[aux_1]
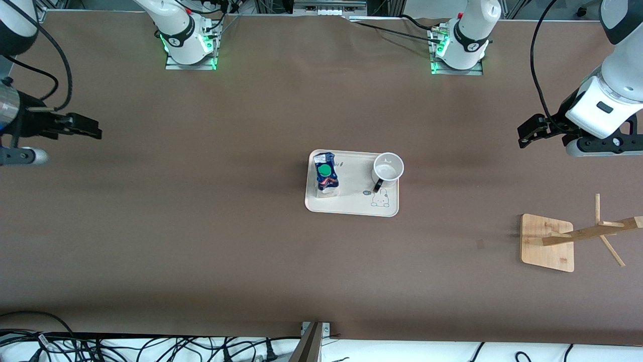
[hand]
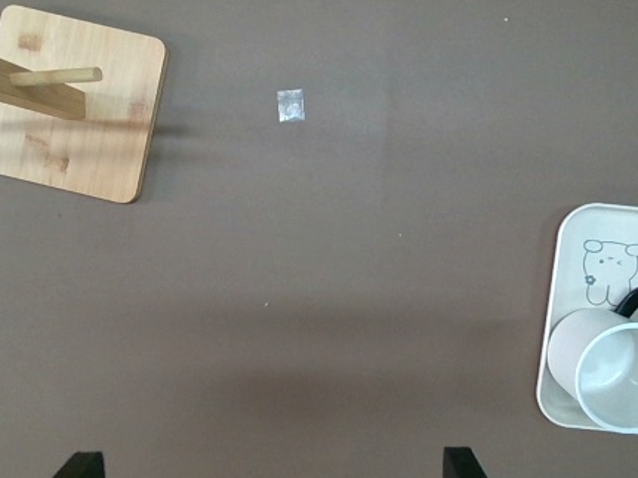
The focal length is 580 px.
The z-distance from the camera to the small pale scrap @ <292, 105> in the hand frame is 547 mm.
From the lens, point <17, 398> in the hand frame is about 575 mm away.
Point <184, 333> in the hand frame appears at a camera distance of 566 mm.
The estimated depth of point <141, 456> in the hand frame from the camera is 576 mm.
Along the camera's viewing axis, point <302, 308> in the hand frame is 561 mm out.
